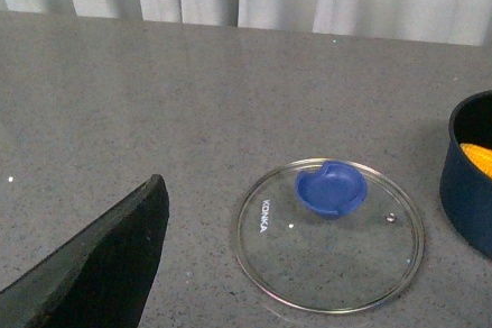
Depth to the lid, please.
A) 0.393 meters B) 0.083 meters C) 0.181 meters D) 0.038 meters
A
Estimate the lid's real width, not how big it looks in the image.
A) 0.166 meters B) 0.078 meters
A
